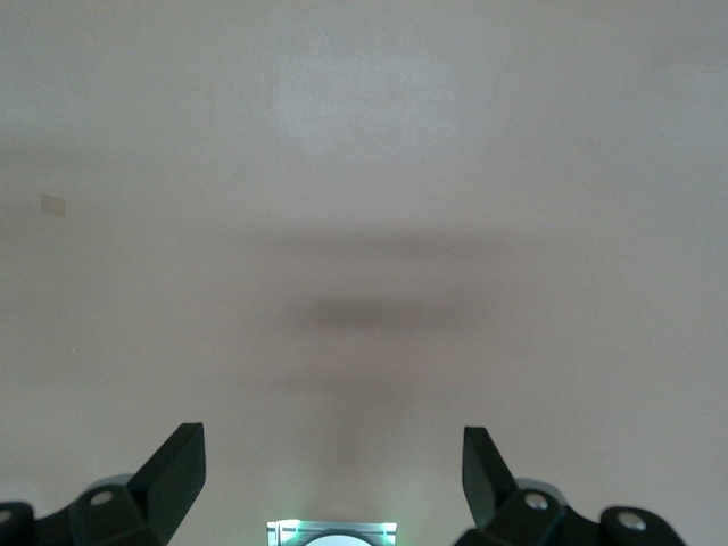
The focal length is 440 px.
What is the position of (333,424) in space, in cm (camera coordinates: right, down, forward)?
(-4.6, 21.0, 61.6)

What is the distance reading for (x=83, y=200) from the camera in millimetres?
538

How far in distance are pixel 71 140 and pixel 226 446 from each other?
1.465ft

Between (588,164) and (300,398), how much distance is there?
0.475 meters

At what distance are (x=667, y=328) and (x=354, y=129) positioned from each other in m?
0.482

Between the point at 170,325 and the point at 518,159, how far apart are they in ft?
1.604

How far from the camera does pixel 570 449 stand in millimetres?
626

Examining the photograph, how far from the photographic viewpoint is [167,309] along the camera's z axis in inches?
22.58

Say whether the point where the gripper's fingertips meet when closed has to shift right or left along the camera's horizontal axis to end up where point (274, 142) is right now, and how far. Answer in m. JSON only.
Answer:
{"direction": "left", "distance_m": 0.098}

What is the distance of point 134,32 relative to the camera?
489 mm

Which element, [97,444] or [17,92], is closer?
[17,92]

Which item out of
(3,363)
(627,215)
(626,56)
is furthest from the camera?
(3,363)

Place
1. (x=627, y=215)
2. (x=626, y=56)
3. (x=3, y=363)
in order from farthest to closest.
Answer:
(x=3, y=363) > (x=627, y=215) > (x=626, y=56)

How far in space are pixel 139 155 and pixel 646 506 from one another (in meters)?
0.855

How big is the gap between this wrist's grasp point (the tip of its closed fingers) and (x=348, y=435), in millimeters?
487

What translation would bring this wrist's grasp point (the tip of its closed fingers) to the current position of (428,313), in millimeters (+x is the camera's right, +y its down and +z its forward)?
(91, -10, 410)

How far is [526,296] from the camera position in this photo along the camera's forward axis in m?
0.567

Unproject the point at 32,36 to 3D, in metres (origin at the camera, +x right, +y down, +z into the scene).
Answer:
(-0.375, -0.267, 0.491)

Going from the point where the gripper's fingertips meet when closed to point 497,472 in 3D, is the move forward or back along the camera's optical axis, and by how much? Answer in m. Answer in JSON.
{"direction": "back", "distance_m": 0.046}

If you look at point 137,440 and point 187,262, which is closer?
point 187,262

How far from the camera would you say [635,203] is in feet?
1.758

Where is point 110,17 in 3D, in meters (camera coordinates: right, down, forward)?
(-0.285, -0.286, 0.485)

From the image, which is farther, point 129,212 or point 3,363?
point 3,363

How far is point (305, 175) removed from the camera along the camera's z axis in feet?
1.735

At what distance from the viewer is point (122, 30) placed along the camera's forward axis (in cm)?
48.8

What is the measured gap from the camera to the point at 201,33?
1.603ft

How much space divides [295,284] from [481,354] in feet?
0.864
